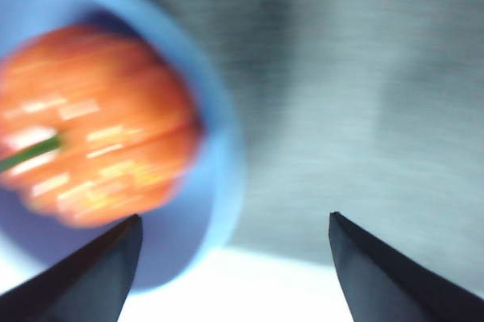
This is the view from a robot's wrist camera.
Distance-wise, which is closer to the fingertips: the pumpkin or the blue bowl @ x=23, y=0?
pumpkin
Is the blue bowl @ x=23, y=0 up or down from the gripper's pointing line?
up
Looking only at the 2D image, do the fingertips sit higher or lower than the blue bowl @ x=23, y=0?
lower
